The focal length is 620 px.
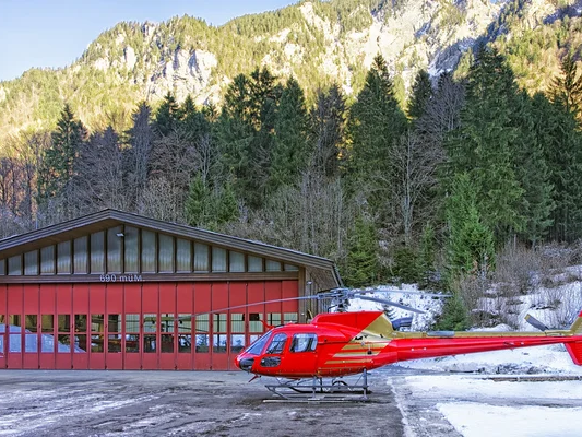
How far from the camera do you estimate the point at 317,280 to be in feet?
75.8

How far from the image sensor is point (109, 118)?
203 ft

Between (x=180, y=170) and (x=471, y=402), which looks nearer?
(x=471, y=402)

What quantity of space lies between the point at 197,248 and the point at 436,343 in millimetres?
10077

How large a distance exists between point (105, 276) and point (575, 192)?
122 ft

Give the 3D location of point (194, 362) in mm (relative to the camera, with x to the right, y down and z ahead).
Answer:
(-3319, 4963, 21656)

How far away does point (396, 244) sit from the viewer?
131ft

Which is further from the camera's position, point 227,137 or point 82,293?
point 227,137

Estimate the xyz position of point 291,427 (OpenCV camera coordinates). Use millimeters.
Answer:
(0, 3666, 10948)

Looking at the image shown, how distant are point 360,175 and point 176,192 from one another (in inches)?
535

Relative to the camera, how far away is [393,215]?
42.8 meters

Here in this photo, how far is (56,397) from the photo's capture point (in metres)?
15.0

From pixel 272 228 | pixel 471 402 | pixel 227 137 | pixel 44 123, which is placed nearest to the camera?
pixel 471 402

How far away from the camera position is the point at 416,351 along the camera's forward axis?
46.4 feet

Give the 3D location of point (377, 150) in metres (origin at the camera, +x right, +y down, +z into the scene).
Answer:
(6.30, -4.99, 45.50)

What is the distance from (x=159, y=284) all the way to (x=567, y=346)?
1352cm

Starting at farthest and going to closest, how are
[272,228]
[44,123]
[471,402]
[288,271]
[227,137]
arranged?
1. [44,123]
2. [227,137]
3. [272,228]
4. [288,271]
5. [471,402]

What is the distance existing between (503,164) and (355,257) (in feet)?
35.0

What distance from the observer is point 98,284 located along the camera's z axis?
22.3 m

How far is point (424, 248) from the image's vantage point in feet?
118

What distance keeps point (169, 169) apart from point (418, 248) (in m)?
21.8

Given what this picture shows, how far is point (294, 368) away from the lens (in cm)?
1408

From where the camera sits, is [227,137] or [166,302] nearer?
[166,302]
